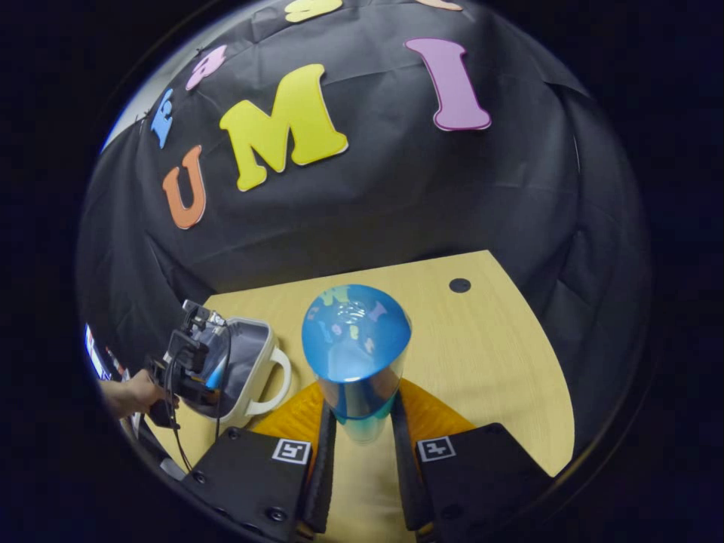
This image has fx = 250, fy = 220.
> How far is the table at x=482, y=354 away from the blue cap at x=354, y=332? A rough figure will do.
About 42 centimetres
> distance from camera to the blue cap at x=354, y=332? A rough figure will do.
About 8 centimetres
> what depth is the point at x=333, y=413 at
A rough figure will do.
About 10 centimetres
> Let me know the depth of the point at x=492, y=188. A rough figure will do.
About 59 centimetres
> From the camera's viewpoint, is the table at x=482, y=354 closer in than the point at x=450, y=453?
No
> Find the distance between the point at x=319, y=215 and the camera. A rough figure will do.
About 68 centimetres
